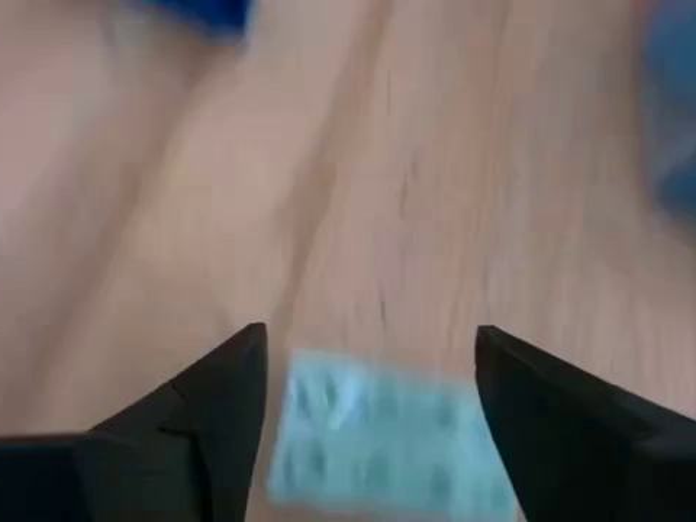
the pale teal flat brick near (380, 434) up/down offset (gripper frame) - 1.0 in down
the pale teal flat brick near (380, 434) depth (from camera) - 4.6 in
